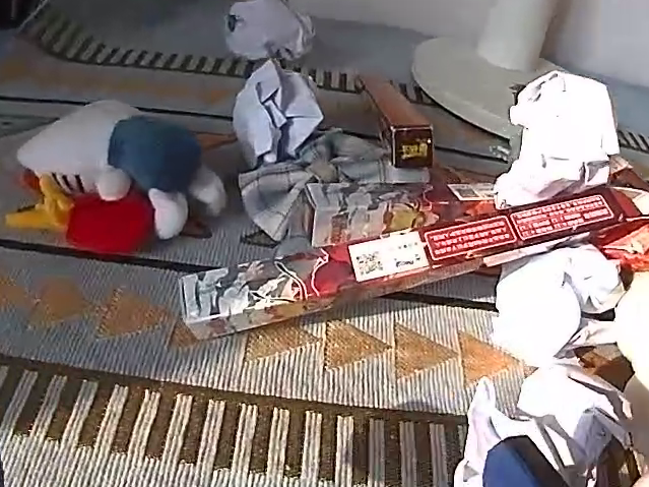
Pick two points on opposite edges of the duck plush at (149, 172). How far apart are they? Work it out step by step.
Real size ≈ 8.3 cm
Opposite edges: (52, 124), (222, 208)
Size in pixels = √((222 - 52)² + (208 - 124)²) = 190 px
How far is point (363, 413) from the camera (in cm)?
20.1
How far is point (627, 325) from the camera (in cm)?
19.6
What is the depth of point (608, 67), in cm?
47.6
